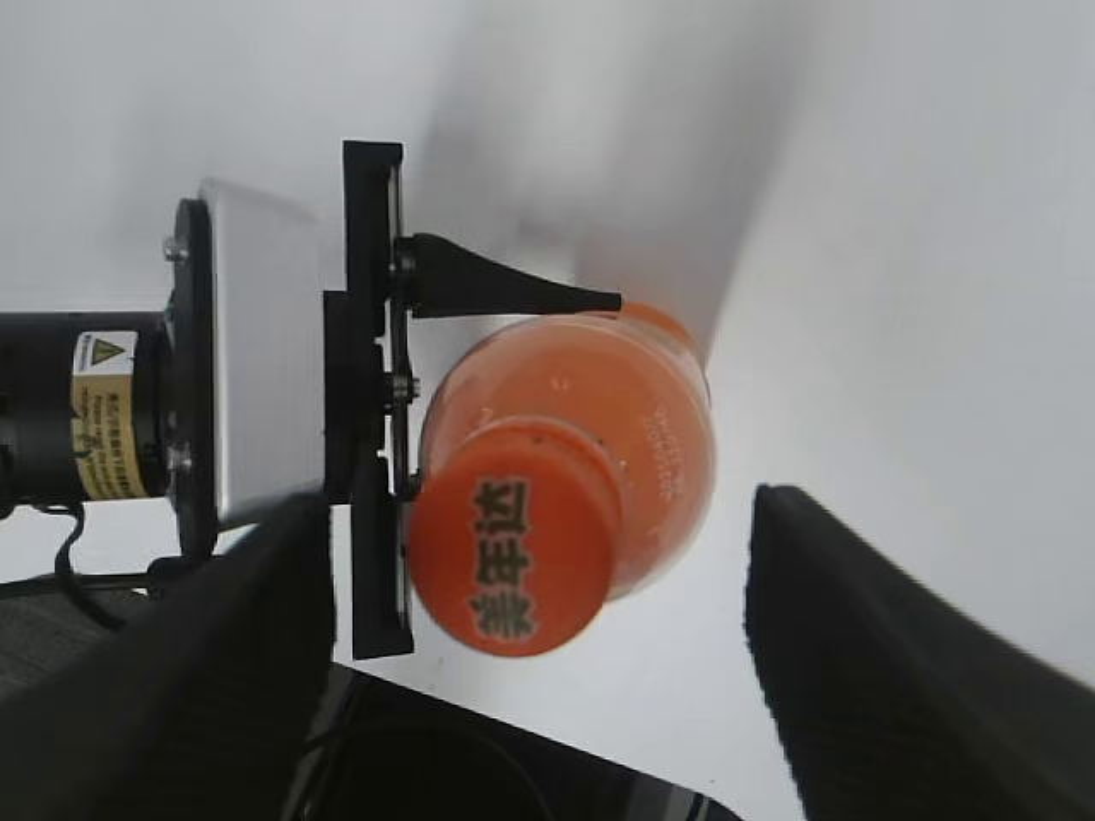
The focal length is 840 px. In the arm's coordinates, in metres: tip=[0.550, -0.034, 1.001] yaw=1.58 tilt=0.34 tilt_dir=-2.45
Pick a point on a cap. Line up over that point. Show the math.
Cap: at (512, 561)
Going straight down, the gripper lands at: (543, 555)
Error right in the image ≈ -0.002 m
Error up in the image ≈ 0.003 m
Image right, in the arm's axes = (cos(yaw), sin(yaw)) = (cos(1.58), sin(1.58)) = (-0.009, 1.000)
Image up, in the arm's axes = (-sin(yaw), cos(yaw)) = (-1.000, -0.009)
Move = error right * image right + error up * image up = -0.002 * (-0.009, 1.000) + 0.003 * (-1.000, -0.009) = (-0.003, -0.002) m
Target = tip + move = (0.550, -0.034) + (-0.003, -0.002) = (0.547, -0.036) m
Length of the move = sqrt((-0.003)^2 + (-0.002)^2) = 0.004 m
Lined up before the move (within 0.02 m)? 0.004 < 0.02, so yes
